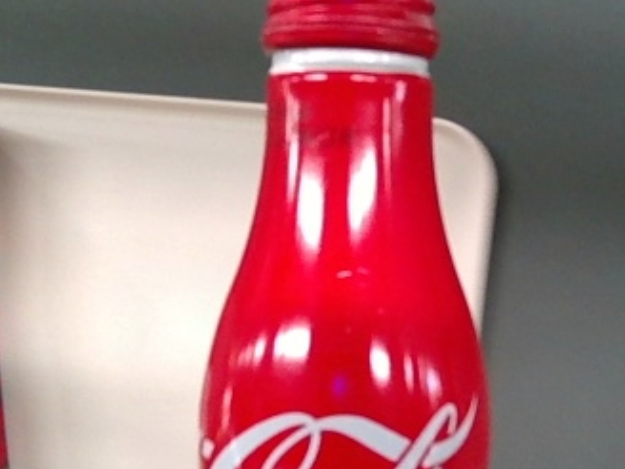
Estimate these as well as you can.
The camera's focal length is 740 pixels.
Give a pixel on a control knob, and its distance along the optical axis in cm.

Control knob not visible

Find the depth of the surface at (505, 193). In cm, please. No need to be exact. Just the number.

39

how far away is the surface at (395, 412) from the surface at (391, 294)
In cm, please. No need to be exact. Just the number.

2

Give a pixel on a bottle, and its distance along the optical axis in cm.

(343, 382), 11 cm

